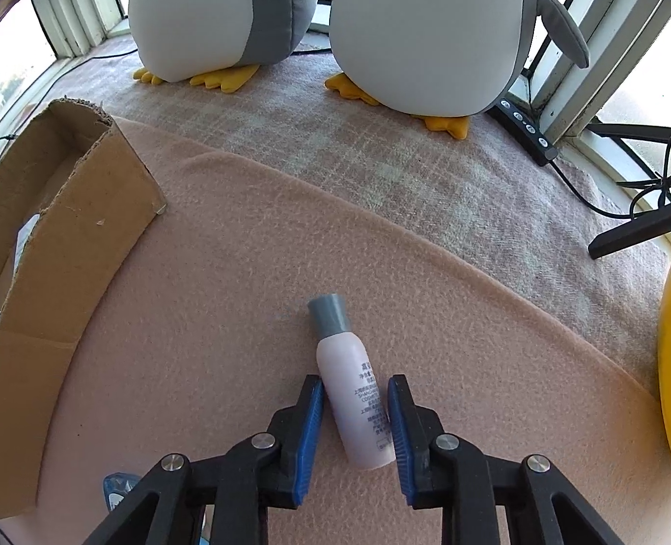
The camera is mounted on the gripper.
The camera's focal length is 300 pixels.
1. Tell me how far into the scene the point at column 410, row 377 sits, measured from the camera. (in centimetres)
Estimated at 12.5 cm.
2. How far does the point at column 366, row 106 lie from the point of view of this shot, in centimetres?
18.9 cm.
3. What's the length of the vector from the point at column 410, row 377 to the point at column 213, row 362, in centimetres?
My estimate is 8.9 cm.
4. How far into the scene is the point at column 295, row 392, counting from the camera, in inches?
Around 4.8 in.
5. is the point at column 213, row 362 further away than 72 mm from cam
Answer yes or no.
Yes
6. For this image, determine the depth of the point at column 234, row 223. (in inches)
About 5.9 in from the camera.
